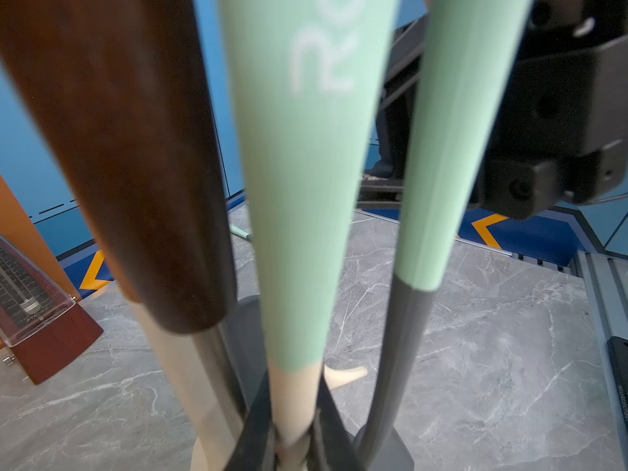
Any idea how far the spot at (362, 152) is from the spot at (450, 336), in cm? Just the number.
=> 43.1
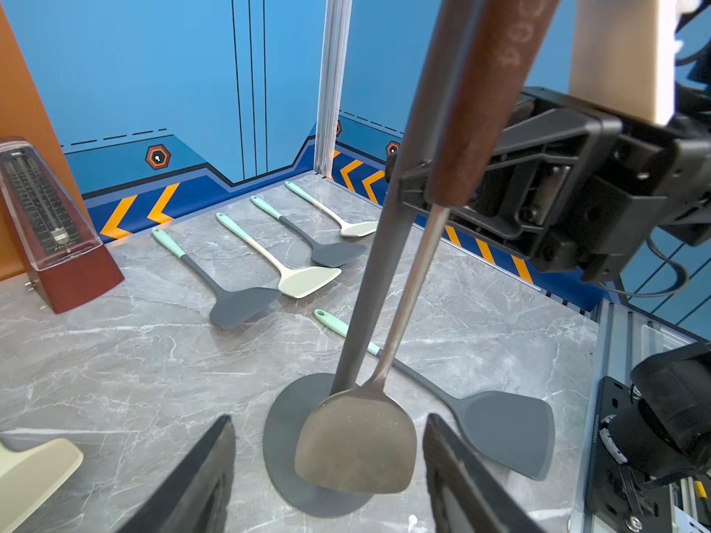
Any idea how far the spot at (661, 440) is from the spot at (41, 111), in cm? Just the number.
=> 82.7
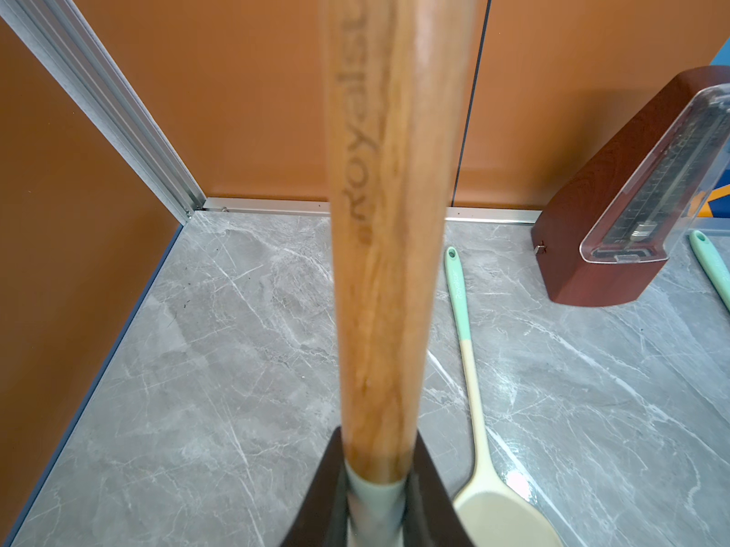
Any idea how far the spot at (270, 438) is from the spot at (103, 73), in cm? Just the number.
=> 40.8
